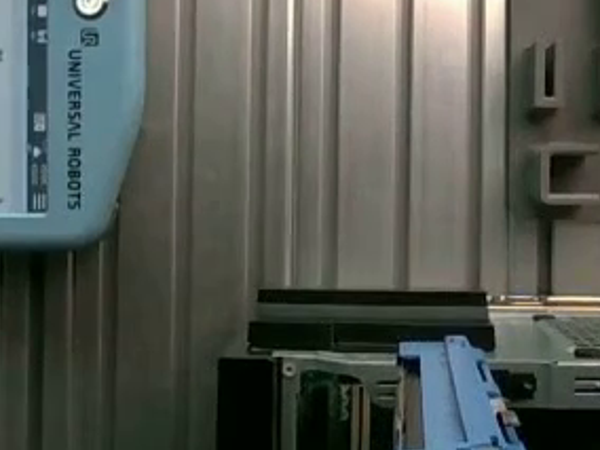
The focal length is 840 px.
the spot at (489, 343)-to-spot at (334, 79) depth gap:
15.6 cm
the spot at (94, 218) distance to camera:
42.9 cm
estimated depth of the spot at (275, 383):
29.5 cm
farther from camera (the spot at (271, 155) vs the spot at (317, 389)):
The spot at (271, 155)
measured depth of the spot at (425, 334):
30.7 cm
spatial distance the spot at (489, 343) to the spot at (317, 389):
6.4 cm
